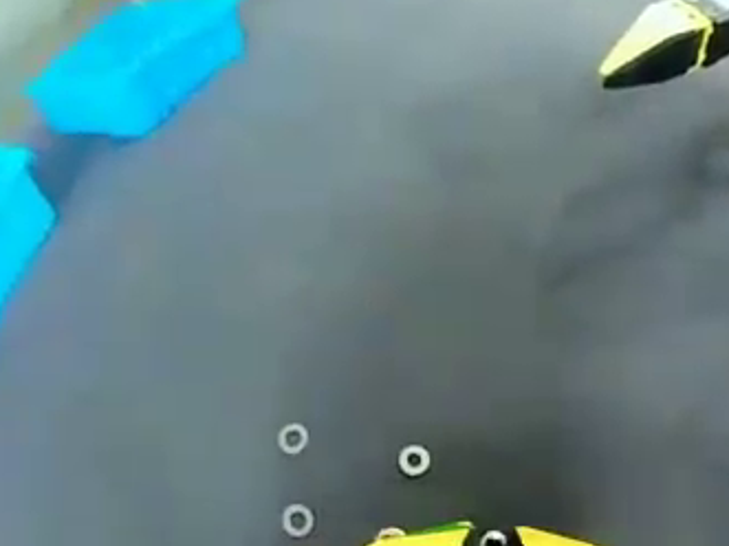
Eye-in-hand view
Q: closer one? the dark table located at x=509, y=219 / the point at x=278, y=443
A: The point at x=278, y=443.
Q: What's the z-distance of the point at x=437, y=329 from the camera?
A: 0.155 metres.
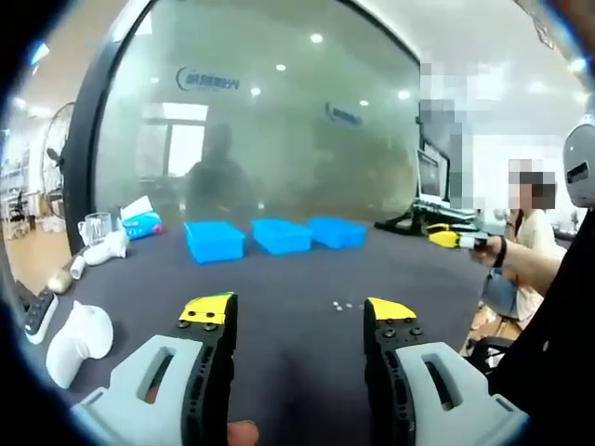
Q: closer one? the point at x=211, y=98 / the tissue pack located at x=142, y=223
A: The tissue pack located at x=142, y=223.
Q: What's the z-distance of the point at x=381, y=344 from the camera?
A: 0.061 metres.
